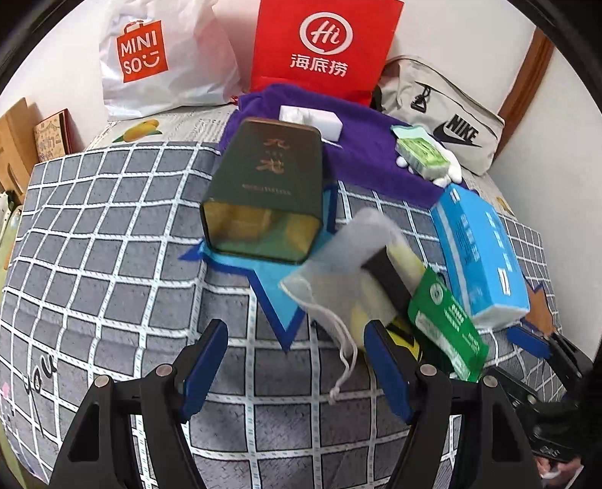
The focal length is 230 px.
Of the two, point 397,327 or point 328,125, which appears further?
point 328,125

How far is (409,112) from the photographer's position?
364mm

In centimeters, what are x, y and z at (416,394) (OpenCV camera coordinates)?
(4.0, 5.0, 6.1)

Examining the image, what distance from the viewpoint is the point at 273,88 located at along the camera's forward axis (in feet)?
1.093

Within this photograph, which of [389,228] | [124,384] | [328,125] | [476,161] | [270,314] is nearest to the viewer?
[124,384]

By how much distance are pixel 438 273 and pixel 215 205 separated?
0.725 ft

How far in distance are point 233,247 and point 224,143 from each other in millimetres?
118

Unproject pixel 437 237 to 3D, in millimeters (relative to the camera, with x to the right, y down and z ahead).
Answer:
(165, -11, 250)

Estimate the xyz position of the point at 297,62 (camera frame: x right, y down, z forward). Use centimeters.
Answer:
(-0.3, -31.5, 31.2)

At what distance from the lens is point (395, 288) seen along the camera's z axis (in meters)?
0.160

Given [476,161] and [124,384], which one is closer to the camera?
[124,384]

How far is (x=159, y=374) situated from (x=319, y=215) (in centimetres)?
12.0

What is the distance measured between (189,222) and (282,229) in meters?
0.092

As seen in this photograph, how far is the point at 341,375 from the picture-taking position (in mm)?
140

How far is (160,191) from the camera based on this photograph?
197 millimetres

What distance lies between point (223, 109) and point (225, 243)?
0.284 metres

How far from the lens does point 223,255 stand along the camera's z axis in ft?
0.588

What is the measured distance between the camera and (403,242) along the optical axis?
0.182m

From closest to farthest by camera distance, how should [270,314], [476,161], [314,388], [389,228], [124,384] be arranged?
[124,384] < [314,388] < [270,314] < [389,228] < [476,161]

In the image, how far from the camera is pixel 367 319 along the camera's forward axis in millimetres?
140

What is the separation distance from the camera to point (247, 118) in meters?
0.197

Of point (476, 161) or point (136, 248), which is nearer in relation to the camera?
point (136, 248)

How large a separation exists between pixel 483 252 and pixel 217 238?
9.30 inches
